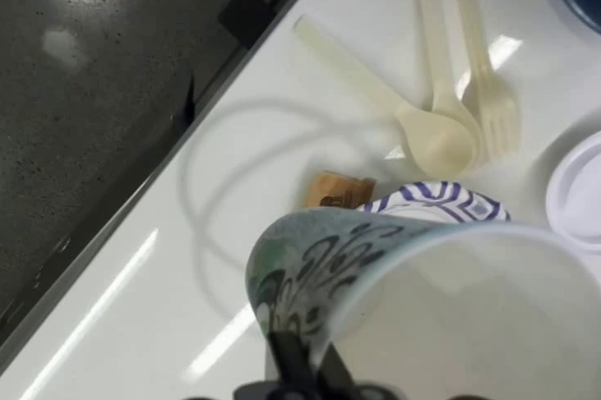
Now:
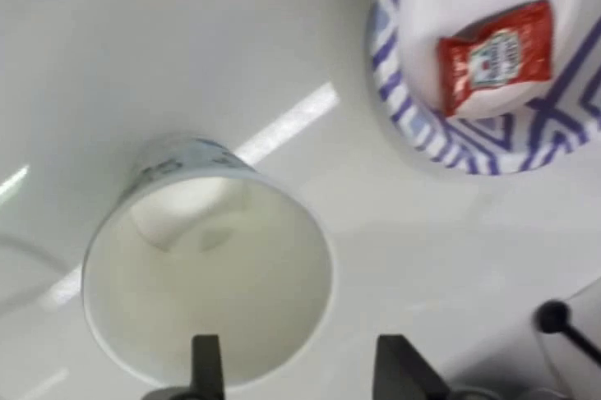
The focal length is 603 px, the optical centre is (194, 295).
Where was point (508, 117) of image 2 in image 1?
hidden
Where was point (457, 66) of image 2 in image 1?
hidden
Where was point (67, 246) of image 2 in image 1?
out of view
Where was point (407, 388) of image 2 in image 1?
on the gripper
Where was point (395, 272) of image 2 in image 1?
out of view
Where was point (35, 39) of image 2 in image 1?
[131, 348]
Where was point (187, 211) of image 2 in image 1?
out of view
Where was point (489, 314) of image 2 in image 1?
out of view
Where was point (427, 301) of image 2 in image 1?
out of view
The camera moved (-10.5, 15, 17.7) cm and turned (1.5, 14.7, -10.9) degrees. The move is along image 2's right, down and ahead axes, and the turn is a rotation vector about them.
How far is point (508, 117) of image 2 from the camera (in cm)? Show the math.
Same point in image 1: hidden, so can't triangulate
Depth ≈ 30.8 cm
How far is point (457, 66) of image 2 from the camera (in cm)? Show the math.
Same point in image 1: hidden, so can't triangulate
Depth ≈ 29.1 cm
